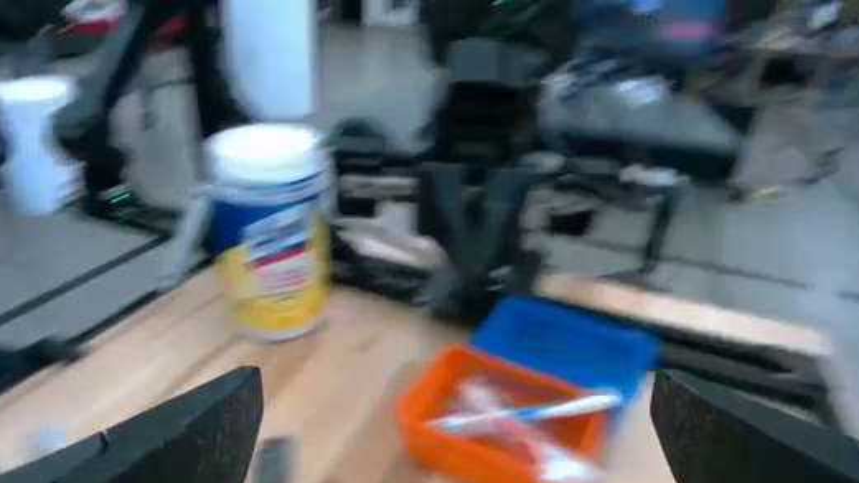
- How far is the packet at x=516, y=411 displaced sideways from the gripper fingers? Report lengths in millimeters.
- Right 78 mm.
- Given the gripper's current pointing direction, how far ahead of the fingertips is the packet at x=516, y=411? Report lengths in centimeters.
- 28.6 cm.
